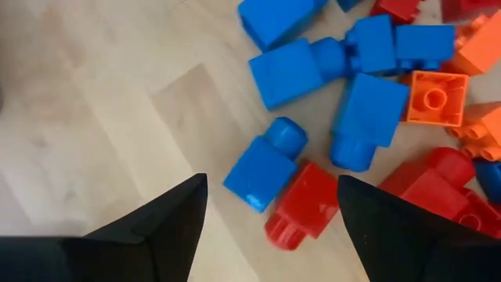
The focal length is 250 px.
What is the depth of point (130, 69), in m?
0.196
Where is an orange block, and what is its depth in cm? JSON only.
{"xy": [435, 106], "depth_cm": 16.2}
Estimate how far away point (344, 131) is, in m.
0.156
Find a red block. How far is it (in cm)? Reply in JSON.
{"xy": [307, 206], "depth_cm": 16.3}
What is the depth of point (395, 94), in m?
0.151
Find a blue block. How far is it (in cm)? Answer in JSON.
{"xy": [488, 168], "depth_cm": 16.4}
